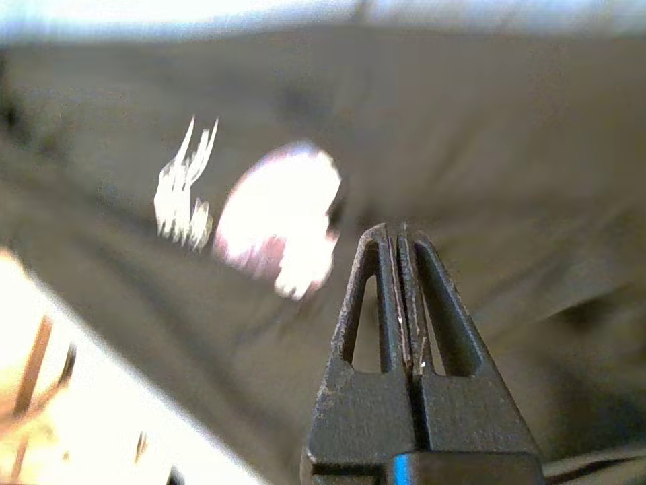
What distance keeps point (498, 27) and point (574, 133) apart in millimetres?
56

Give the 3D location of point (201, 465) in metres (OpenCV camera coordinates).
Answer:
(-0.076, 0.139, 0.274)

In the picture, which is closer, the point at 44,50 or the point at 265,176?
the point at 265,176

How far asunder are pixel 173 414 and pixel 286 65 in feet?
0.735

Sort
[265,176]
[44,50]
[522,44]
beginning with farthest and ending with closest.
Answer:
1. [44,50]
2. [265,176]
3. [522,44]

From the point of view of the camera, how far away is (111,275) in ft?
1.032

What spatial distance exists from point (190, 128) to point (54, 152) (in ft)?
0.532

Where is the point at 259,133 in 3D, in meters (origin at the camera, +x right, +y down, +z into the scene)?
(-0.035, -0.061, 0.247)

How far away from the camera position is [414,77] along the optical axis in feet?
0.627

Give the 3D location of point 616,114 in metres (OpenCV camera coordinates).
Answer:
(0.102, -0.045, 0.143)

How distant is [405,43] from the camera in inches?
7.64

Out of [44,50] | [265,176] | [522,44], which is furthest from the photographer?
[44,50]

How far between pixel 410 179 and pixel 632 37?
0.315ft

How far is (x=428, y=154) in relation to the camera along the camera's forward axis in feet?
0.601

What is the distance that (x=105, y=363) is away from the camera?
1.098 feet

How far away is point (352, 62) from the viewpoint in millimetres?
212

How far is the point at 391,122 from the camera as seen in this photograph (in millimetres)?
197

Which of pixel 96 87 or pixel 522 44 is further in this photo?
pixel 96 87

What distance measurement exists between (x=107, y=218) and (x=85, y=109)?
0.091 meters

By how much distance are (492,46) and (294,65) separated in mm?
105

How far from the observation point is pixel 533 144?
0.512 ft

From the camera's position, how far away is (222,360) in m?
0.251

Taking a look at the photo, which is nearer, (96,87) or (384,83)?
(384,83)
